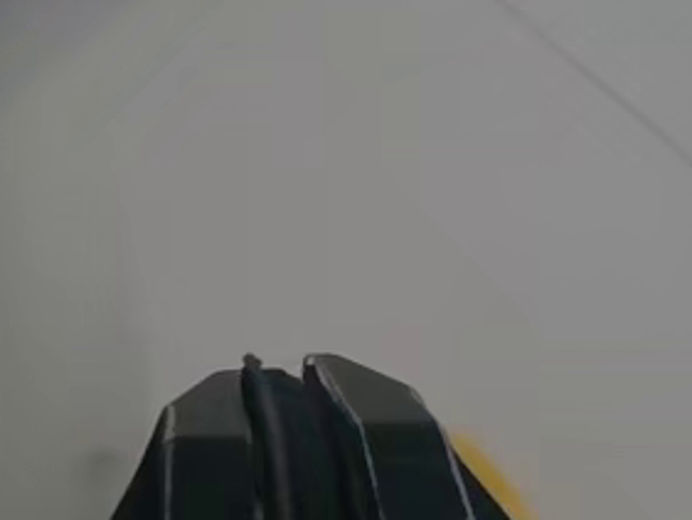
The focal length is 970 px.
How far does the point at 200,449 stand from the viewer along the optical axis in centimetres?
7.1

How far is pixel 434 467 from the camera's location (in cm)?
7.1

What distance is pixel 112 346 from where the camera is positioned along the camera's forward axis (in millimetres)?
163

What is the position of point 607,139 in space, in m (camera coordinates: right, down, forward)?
(0.057, -0.027, 0.222)

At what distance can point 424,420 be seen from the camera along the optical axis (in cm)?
7.5

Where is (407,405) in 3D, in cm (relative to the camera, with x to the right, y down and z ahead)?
(0.5, 1.2, 7.7)

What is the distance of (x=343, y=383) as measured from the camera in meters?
0.080

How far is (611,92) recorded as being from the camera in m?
0.231

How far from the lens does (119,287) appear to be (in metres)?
0.170

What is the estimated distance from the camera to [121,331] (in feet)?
0.543

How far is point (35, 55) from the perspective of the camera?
195 millimetres
